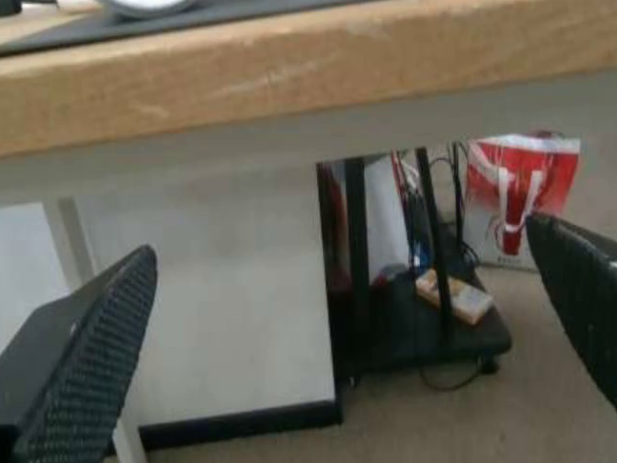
[INFO] range to the spot at pixel (x=467, y=32): 6 inches
[INFO] the spot at pixel (x=110, y=357) vs the spot at pixel (x=537, y=12) nearer camera: the spot at pixel (x=110, y=357)
[INFO] the spot at pixel (x=481, y=456) z-depth: 38 inches
